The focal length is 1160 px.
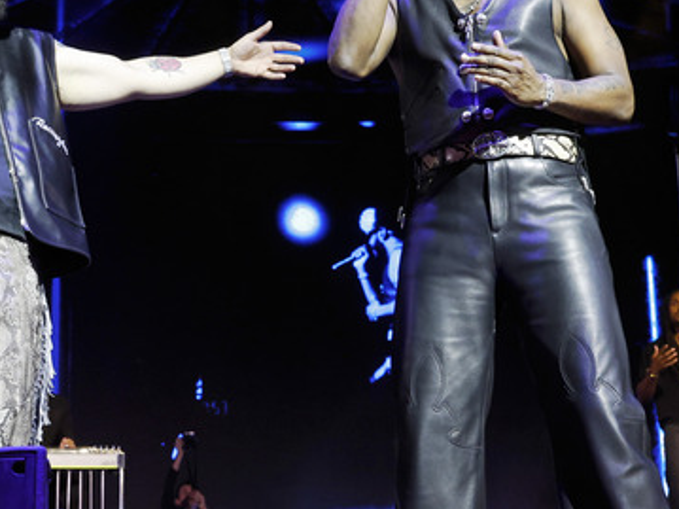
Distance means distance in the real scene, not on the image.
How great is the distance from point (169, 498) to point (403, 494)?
24.7 ft

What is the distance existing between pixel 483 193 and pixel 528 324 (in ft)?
1.05

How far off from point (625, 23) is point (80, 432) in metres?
6.50

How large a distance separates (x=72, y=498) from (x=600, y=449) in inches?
336

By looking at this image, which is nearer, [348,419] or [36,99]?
[36,99]

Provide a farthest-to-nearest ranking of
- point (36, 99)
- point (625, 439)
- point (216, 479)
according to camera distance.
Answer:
1. point (216, 479)
2. point (36, 99)
3. point (625, 439)

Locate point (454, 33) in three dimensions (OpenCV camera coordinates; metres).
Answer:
(0.29, -0.55, 2.93)

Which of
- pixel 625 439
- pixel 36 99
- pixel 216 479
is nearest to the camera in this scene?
pixel 625 439

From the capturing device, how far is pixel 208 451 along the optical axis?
1151 centimetres

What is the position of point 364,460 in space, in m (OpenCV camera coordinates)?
(0.23, 2.04, 11.69)

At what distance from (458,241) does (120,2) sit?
8051 mm

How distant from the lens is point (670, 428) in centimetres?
853

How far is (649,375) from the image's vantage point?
28.5 feet

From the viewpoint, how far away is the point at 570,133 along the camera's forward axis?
287 centimetres

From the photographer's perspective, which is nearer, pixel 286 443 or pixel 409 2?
pixel 409 2

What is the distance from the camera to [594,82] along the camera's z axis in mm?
2809

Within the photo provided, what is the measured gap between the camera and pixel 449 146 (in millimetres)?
2876

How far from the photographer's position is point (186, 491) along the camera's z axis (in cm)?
999

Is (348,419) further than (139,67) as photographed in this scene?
Yes

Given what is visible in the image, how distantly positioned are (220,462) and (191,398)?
70 centimetres

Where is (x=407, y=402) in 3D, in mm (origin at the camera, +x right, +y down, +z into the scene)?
(154, 338, 2715)

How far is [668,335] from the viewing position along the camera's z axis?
8.96 metres

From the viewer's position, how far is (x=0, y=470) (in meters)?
2.49
